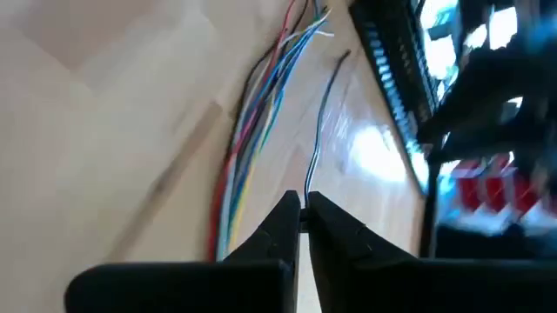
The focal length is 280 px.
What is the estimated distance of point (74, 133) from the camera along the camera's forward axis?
12.7 cm

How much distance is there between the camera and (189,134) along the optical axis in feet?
0.56

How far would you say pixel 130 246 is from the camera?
0.14 meters

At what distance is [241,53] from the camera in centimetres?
20.8

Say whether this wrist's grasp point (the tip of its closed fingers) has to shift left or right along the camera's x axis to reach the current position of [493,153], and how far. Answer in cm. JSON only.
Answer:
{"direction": "right", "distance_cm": 13.2}

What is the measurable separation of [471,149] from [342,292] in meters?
0.18

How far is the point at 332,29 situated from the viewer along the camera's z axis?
31.6 centimetres

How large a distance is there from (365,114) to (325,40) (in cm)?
11.7

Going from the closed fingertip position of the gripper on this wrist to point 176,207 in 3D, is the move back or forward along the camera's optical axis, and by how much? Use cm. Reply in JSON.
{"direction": "forward", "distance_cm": 5.3}

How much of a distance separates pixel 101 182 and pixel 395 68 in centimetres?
42.7

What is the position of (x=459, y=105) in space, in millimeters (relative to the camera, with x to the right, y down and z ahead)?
(118, -34, 185)

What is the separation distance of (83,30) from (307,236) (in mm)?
138

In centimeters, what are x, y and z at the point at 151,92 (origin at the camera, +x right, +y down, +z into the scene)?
(-7.1, -3.6, 15.5)

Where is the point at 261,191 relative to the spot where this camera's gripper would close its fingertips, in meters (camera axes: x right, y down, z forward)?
(-0.025, 0.007, 0.107)

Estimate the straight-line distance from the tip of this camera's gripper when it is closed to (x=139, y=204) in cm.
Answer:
9.2

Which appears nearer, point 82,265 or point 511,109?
point 82,265

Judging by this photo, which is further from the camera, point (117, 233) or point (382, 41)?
point (382, 41)

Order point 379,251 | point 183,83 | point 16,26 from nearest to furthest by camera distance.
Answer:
point 379,251 → point 16,26 → point 183,83

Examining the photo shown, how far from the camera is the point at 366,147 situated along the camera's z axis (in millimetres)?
368

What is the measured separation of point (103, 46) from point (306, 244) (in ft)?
0.44

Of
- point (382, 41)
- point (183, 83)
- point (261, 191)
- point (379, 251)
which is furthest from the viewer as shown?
point (382, 41)

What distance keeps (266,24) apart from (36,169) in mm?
186

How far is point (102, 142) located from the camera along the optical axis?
13.5 cm

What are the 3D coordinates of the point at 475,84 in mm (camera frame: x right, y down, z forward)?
(127, -48, 182)

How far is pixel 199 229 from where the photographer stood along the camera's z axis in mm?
173

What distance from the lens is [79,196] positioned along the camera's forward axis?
127mm
